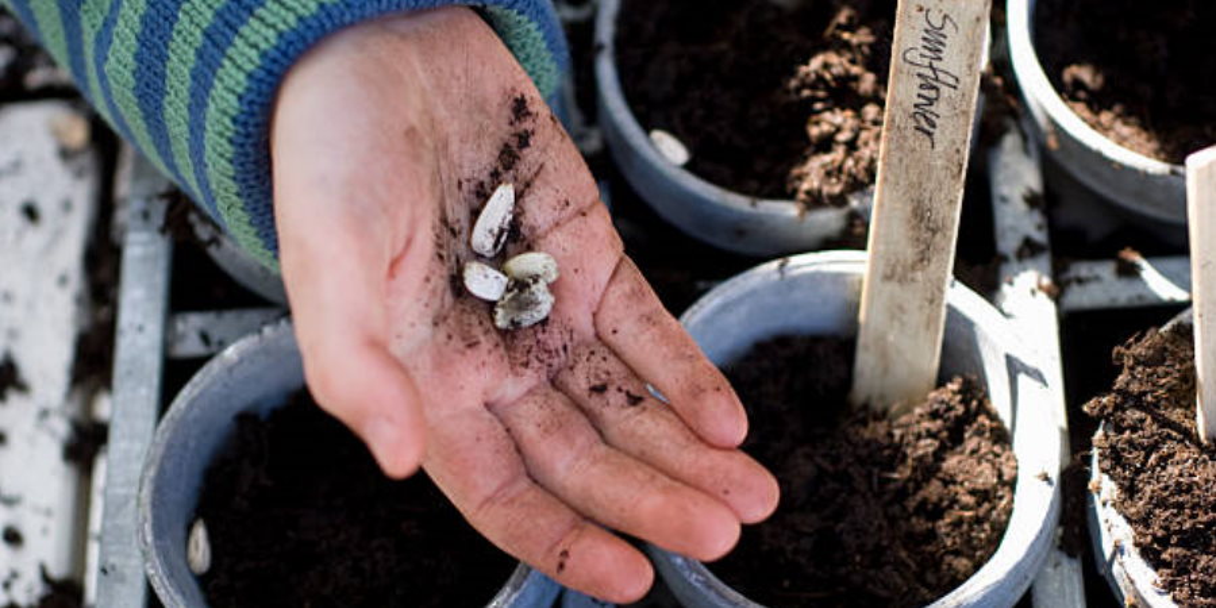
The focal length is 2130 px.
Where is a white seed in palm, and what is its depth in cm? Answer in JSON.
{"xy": [493, 222], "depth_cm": 51.0}
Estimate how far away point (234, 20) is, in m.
0.497
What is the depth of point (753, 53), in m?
0.613
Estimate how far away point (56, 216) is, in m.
0.669
